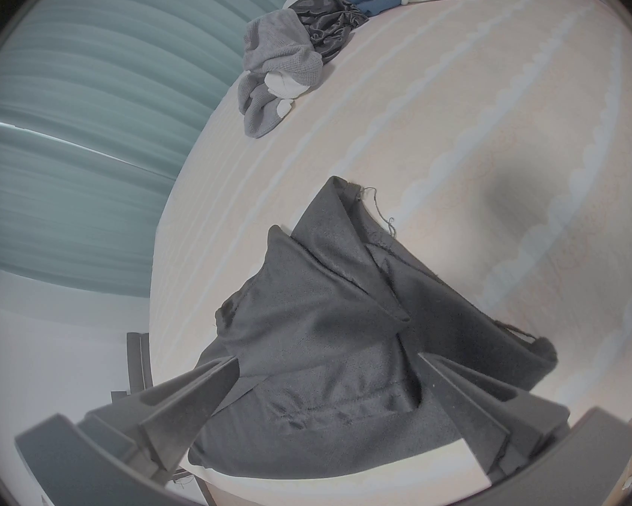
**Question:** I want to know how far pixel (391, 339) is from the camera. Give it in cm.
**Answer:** Close to 10.2 cm.

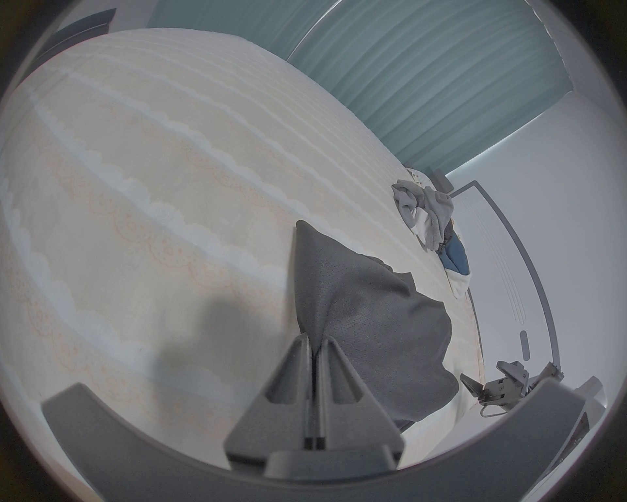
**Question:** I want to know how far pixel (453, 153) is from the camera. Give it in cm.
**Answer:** Close to 119.1 cm.

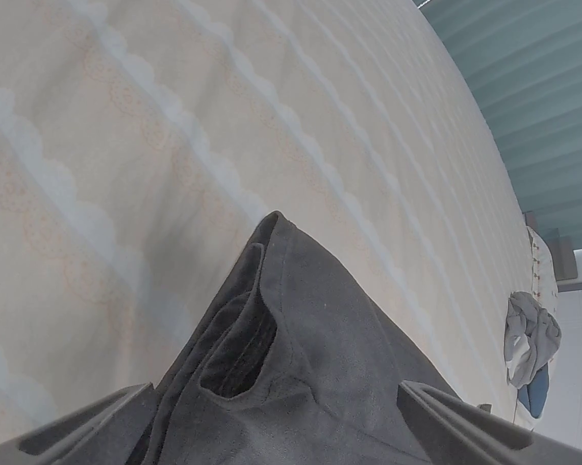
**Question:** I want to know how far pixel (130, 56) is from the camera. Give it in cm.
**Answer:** Close to 13.1 cm.

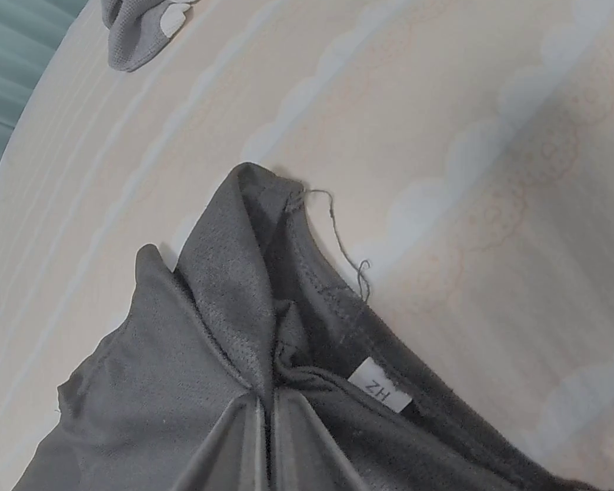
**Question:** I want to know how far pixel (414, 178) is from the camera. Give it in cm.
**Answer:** Close to 10.5 cm.

